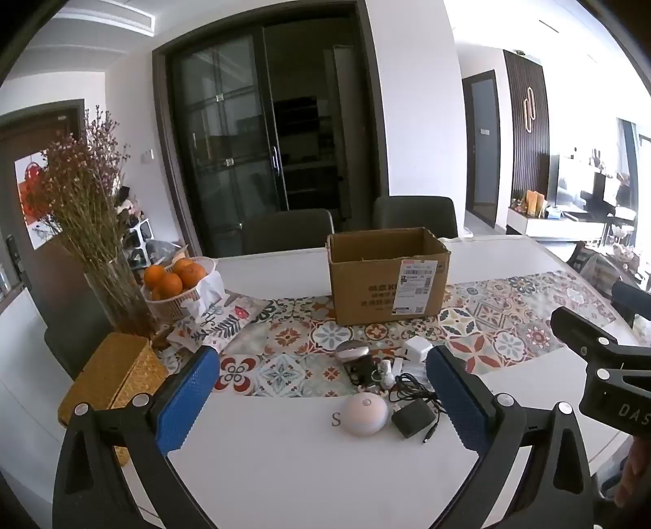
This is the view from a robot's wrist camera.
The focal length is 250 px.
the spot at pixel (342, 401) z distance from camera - 37.1 centimetres.
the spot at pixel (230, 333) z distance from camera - 49.9 centimetres.
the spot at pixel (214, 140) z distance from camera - 149.7 centimetres.
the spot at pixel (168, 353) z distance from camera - 48.0 centimetres.
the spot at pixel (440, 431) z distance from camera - 29.3 centimetres.
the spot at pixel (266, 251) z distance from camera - 95.6 centimetres.
